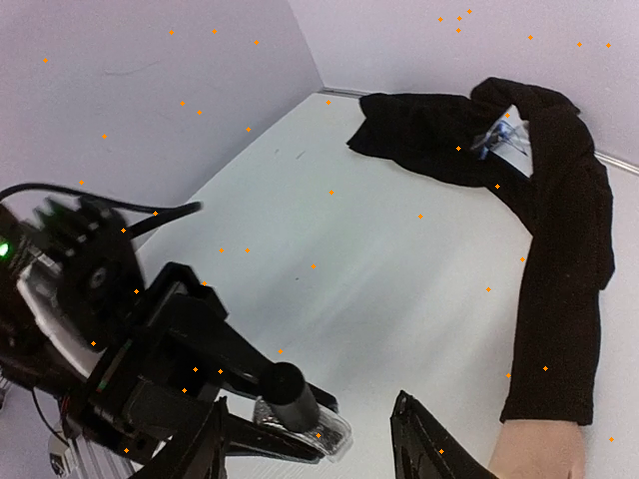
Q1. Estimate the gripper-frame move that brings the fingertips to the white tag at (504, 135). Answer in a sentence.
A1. To bring the fingertips to the white tag at (504, 135), the gripper must move 241 mm right, 40 mm up and 331 mm forward.

